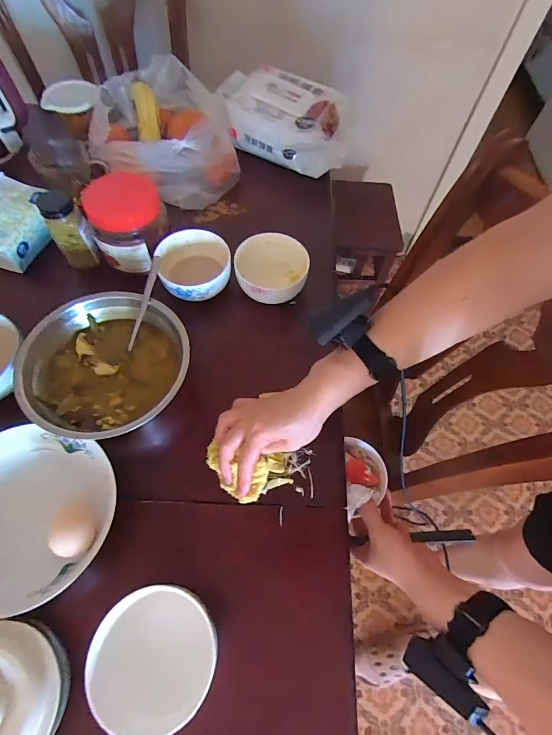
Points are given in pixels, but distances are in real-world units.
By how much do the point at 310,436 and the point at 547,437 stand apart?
250 mm

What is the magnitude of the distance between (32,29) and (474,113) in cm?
137.7

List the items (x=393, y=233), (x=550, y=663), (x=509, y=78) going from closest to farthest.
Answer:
(x=550, y=663) → (x=393, y=233) → (x=509, y=78)

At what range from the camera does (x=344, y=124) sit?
0.73 metres

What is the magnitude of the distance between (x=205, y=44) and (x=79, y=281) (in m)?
1.02

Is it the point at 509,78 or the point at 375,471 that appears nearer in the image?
the point at 375,471

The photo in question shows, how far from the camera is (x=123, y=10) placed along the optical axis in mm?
930

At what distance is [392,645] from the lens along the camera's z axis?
968 mm

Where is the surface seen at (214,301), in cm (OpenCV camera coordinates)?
(-9.2, -9.7, 54.7)

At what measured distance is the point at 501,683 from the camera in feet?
0.90

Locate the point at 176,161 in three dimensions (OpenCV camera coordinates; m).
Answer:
(-0.156, -0.322, 0.585)

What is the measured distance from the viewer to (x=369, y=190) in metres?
1.22

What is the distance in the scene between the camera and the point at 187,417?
1.713 feet

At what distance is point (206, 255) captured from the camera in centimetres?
57.1

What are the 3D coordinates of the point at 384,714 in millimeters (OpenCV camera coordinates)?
(293, 942, 927)

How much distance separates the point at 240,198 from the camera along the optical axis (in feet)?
2.28

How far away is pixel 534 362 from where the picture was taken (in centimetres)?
41.7

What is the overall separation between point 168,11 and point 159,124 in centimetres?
52.0

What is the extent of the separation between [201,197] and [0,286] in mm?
351

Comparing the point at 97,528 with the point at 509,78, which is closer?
the point at 97,528

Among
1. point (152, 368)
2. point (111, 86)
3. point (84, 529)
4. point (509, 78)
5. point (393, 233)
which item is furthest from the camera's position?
point (509, 78)

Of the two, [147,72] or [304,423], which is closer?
[304,423]

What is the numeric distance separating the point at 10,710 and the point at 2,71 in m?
0.84
